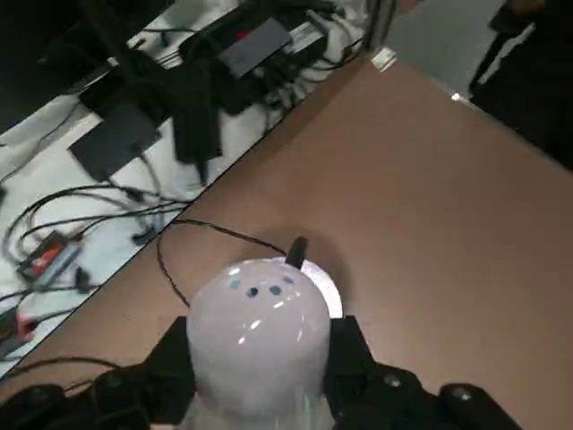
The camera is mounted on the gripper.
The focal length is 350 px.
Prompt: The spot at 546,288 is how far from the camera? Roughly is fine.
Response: 57 cm.

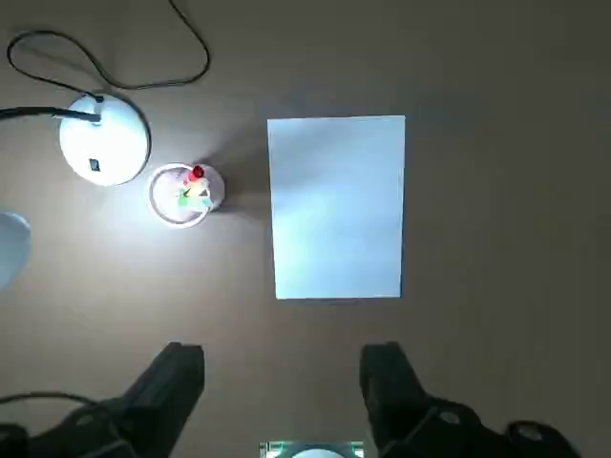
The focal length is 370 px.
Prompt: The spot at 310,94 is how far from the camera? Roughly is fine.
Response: 56 cm.

